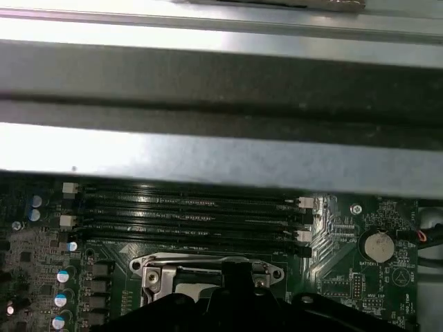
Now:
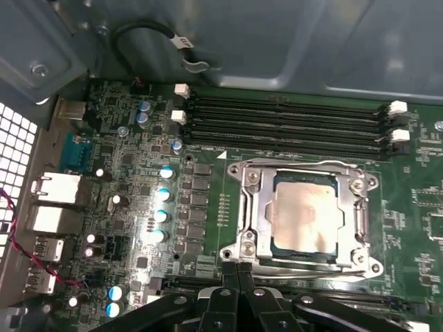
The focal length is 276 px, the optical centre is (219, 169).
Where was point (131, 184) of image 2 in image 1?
[31, 283]
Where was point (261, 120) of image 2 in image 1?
[164, 211]
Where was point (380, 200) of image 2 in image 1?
[284, 292]
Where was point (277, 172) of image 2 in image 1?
[177, 272]
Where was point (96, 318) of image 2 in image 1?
out of view
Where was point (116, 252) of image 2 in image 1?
out of view
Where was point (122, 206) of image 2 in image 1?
[23, 307]
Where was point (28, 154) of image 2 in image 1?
out of view
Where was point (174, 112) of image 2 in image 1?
[62, 217]
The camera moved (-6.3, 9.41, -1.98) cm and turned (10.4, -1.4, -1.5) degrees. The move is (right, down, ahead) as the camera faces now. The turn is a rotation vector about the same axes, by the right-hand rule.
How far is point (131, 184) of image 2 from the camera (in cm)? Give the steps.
Same point in image 1: (31, 283)
Lens distortion: small
Corrected for the turn = (31, 283) rotated by (-10.4, 1.4, 1.5) degrees = (19, 339)
Shift in y = 339 - 184 = 155 px
Pixels from centre = 339 - 169 = 170 px
Depth = (focal length * move down - pixels from centre * move ahead) / shift = (276 * 9.41 - 170 * (-1.98)) / 155 = (2597.16 - (-336.6)) / 155 = 2933.76 / 155 = 18.9 cm
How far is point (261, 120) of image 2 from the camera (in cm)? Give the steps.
Same point in image 1: (164, 211)
Lens distortion: small
Corrected for the turn = (164, 211) rotated by (-10.4, 1.4, 1.5) degrees = (167, 263)
Shift in y = 263 - 120 = 143 px
Pixels from centre = 263 - 169 = 94 px
Depth = (focal length * move down - pixels from centre * move ahead) / shift = (276 * 9.41 - 94 * (-1.98)) / 143 = (2597.16 - (-186.12)) / 143 = 2783.28 / 143 = 19.5 cm
